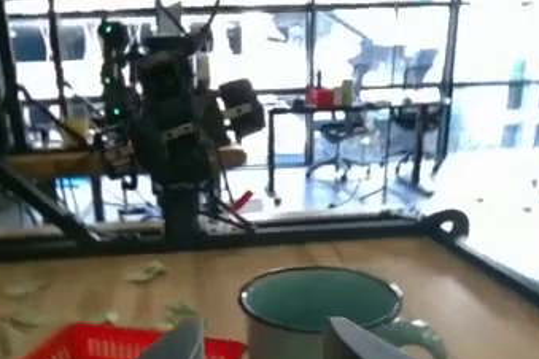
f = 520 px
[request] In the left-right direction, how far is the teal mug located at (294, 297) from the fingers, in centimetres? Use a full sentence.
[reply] In the left-right direction, the teal mug located at (294, 297) is displaced from the claw by 4.2 cm right.
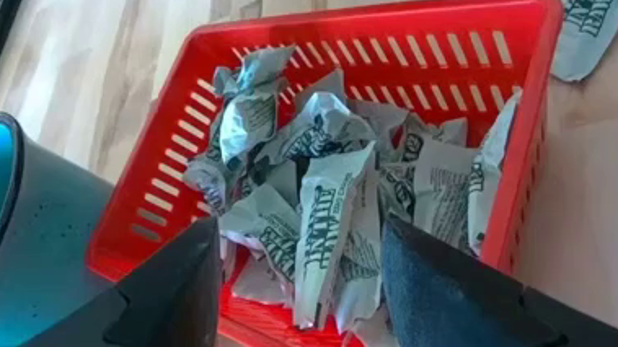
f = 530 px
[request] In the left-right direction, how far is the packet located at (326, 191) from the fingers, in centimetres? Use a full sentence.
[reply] In the left-right direction, the packet located at (326, 191) is displaced from the claw by 1.3 cm right.
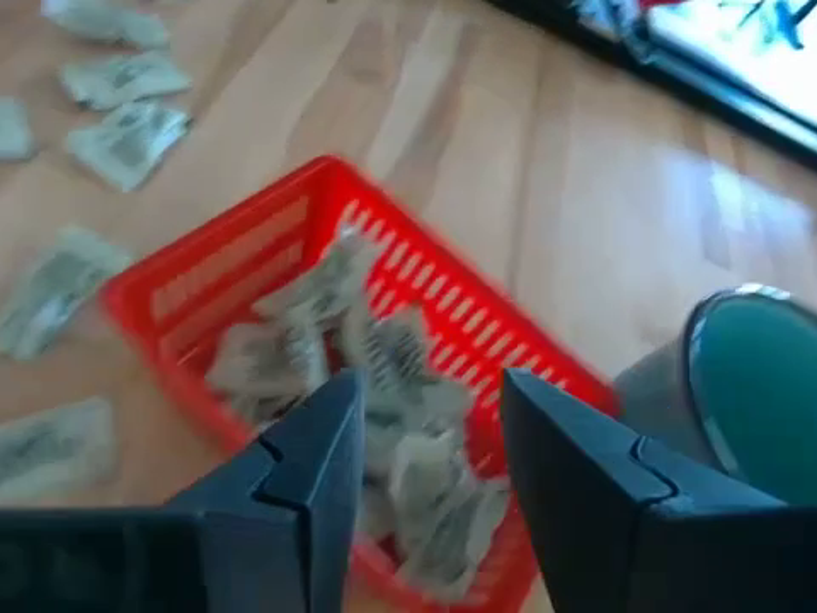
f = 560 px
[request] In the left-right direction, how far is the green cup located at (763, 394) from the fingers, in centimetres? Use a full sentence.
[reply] In the left-right direction, the green cup located at (763, 394) is displaced from the claw by 14.2 cm right.
